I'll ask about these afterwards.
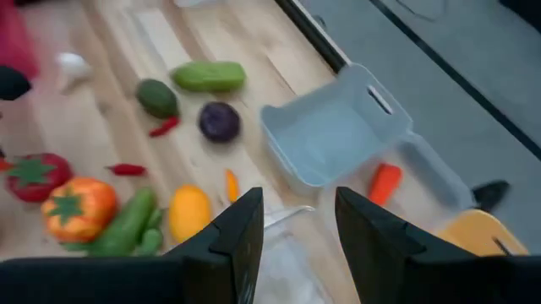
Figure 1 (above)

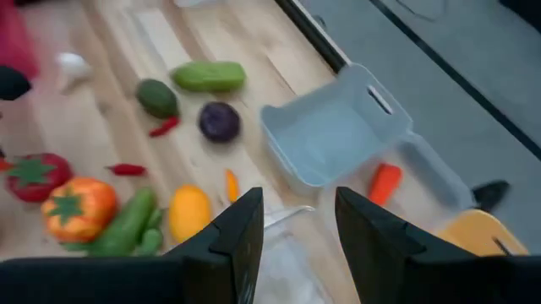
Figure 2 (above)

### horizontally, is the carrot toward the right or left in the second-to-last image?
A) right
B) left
A) right

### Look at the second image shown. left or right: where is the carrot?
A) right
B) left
A) right

